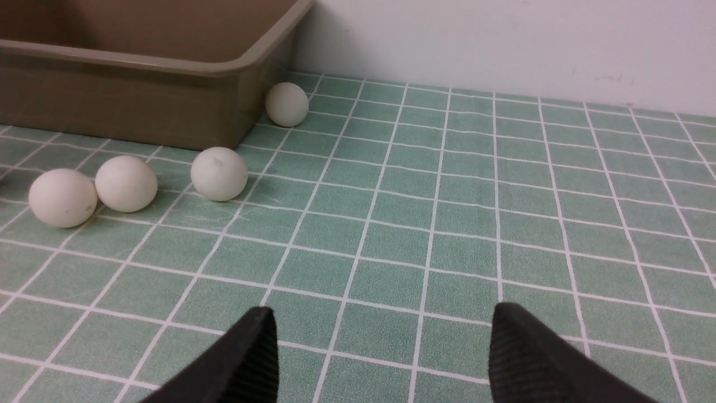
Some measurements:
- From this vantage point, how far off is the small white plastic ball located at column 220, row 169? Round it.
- 35 centimetres
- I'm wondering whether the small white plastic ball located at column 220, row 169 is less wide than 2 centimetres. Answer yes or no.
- no
